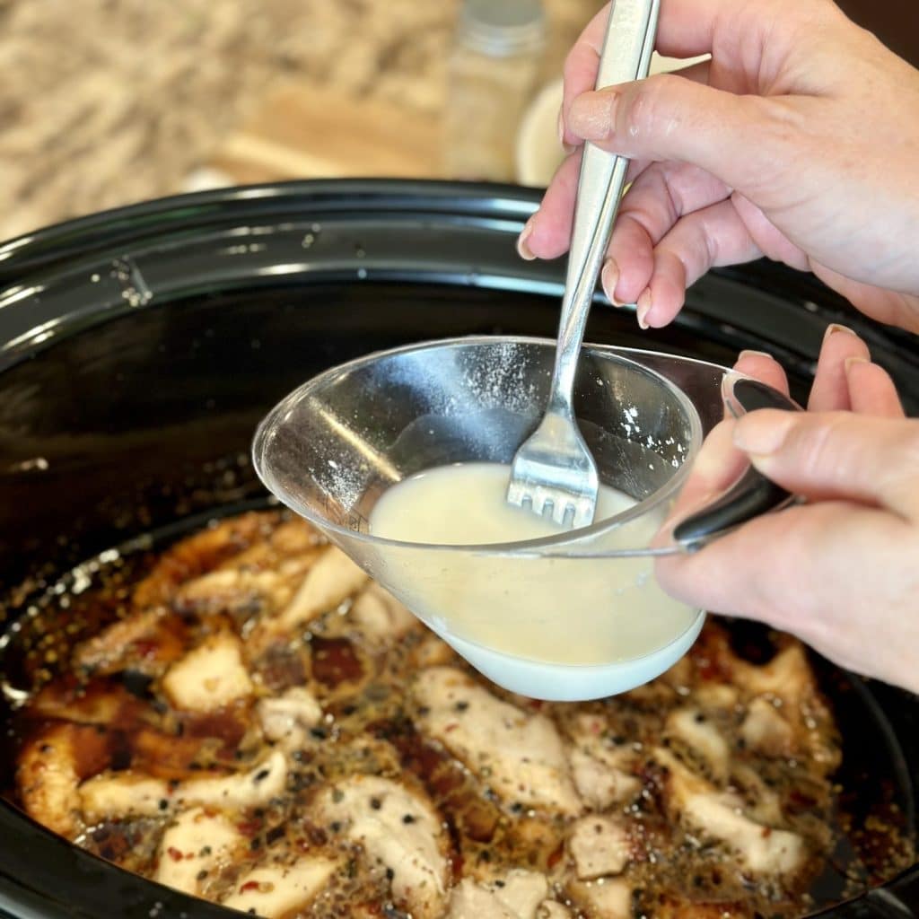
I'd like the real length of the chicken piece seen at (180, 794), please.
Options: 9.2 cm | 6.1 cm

6.1 cm

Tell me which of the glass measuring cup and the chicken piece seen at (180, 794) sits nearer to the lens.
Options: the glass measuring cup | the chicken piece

the glass measuring cup

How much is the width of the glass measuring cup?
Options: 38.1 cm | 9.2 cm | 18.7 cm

9.2 cm

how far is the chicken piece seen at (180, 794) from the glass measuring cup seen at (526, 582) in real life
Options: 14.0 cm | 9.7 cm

14.0 cm

